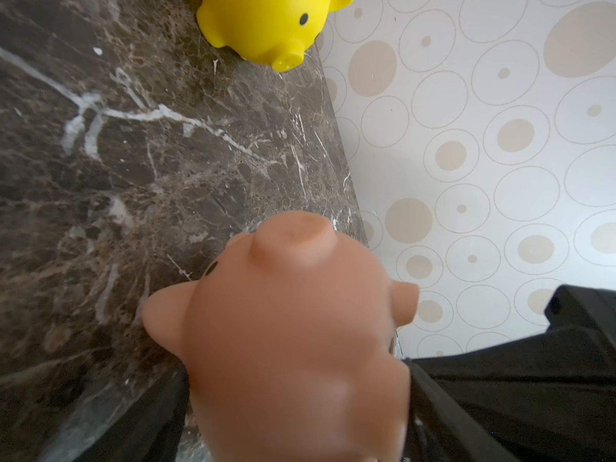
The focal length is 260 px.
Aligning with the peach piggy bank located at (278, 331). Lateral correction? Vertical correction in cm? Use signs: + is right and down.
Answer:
(-0.4, -2.3)
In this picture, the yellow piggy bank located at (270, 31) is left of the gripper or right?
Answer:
left
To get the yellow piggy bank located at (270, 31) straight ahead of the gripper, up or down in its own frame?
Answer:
up
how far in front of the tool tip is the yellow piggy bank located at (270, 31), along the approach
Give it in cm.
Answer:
17.3
